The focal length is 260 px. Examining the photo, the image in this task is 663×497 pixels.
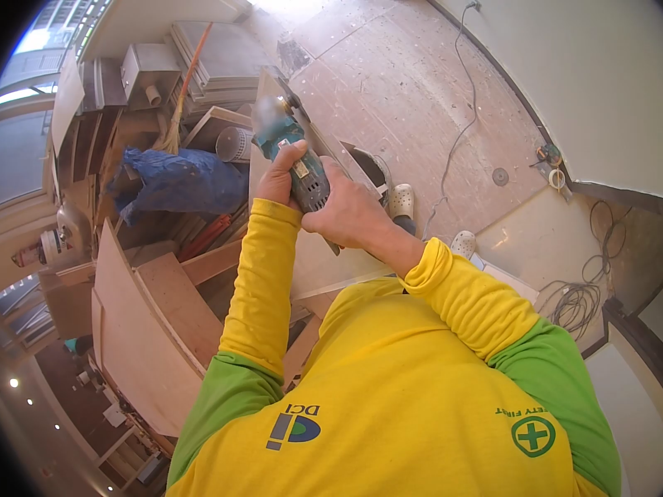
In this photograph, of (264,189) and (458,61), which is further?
(458,61)

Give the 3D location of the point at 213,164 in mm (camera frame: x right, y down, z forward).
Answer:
(-509, -355, 979)

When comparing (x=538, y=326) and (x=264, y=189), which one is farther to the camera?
(x=264, y=189)

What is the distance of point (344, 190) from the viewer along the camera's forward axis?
1.009 ft

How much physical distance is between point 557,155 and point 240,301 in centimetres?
136.0

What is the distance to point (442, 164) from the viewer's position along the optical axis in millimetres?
1078

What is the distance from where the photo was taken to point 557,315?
103.1 cm

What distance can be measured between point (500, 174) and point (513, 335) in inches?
41.79

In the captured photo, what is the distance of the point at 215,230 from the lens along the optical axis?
1.482 m

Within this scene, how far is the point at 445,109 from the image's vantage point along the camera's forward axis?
997mm

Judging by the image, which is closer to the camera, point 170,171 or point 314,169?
point 314,169

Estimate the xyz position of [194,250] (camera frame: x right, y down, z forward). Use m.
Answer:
(-0.958, 0.010, 1.606)

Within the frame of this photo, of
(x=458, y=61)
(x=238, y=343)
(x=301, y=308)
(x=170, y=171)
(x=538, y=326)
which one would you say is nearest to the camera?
(x=538, y=326)

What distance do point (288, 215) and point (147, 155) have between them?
0.688 m

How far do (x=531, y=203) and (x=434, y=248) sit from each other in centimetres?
114.6

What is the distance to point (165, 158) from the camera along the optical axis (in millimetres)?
717

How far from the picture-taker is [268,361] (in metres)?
0.331

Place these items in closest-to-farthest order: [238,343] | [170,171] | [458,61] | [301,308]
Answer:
[238,343] < [170,171] < [458,61] < [301,308]

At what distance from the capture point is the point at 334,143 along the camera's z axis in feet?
2.117

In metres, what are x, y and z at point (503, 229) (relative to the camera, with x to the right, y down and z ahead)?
(0.848, -0.095, 1.066)

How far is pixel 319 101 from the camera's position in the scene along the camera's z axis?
3.866ft

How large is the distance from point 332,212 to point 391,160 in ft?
3.235

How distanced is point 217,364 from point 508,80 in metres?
1.530
